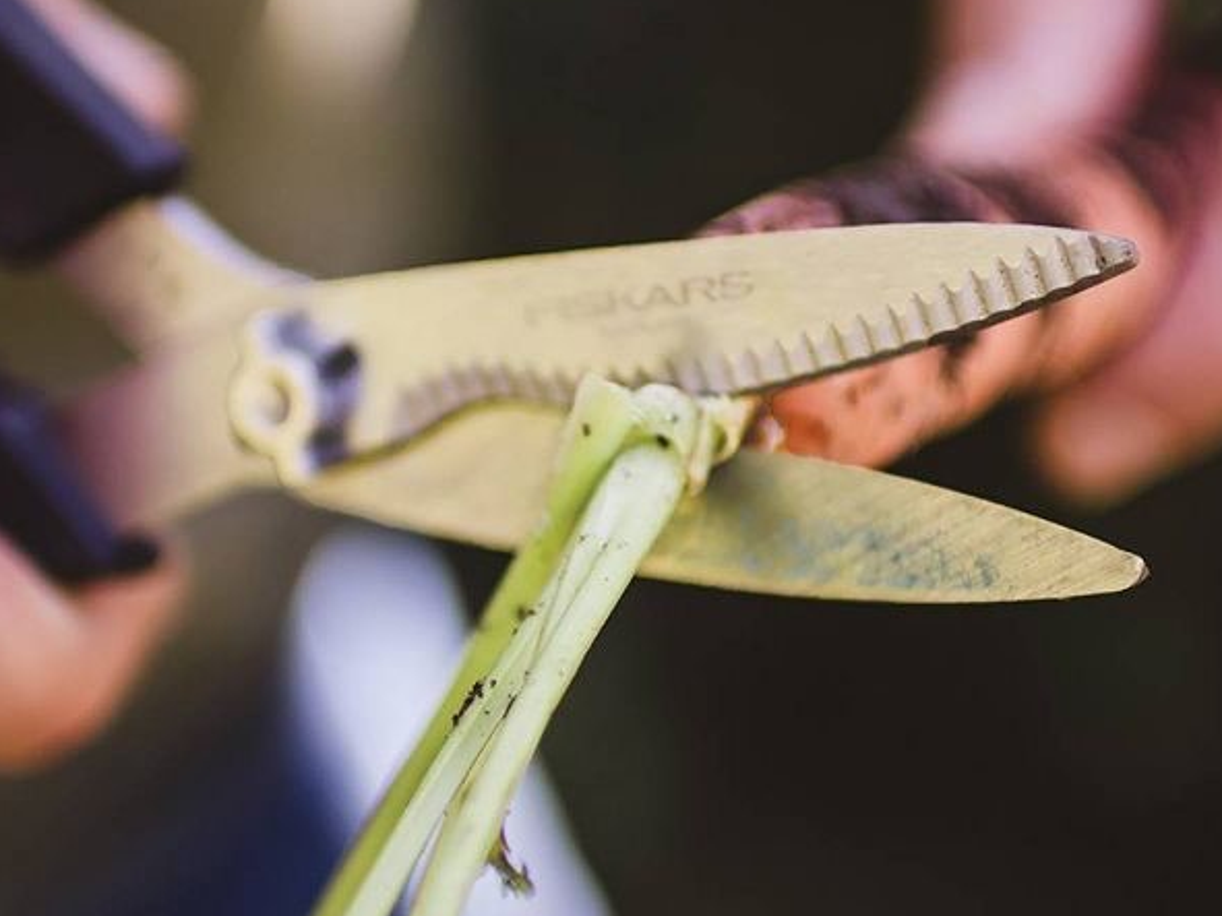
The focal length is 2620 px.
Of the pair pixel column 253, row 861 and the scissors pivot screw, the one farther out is pixel column 253, row 861.
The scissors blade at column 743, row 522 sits 246 mm from the camera.
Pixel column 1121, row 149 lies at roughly 309 mm from the camera.
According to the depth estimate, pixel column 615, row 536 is 232 mm from the camera.
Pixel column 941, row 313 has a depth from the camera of 232 mm.
